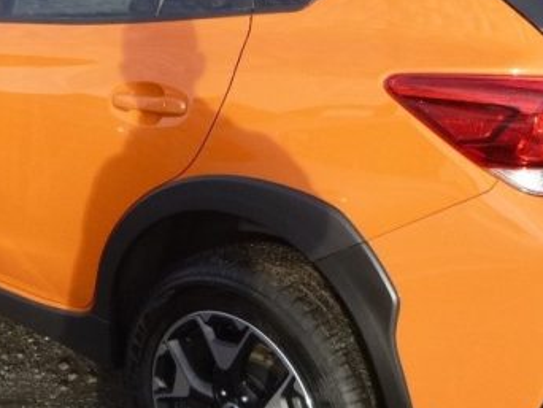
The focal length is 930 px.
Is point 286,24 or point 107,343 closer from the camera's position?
point 286,24

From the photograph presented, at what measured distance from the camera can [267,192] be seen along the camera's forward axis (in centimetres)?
211

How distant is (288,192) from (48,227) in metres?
0.86

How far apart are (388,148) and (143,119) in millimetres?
680

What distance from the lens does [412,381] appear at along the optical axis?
2.02m

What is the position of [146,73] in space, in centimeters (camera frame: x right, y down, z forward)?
(-32, -33, 232)

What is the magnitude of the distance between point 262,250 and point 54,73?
0.79m

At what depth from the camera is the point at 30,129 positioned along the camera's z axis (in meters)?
2.56

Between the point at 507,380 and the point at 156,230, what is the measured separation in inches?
37.6

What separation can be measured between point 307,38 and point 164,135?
44 cm

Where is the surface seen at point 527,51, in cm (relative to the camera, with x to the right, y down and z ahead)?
(53, -31, 191)

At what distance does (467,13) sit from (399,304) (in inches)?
25.0

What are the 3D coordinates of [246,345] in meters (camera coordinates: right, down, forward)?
(-0.06, 0.34, 2.27)

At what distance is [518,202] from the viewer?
6.12 feet

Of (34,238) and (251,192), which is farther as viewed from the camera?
(34,238)

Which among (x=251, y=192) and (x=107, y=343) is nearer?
(x=251, y=192)

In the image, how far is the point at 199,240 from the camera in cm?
242

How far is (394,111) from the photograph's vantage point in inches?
77.3

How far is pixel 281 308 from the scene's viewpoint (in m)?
2.11

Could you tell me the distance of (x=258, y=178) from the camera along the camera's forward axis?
7.00 ft

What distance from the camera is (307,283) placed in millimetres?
2140
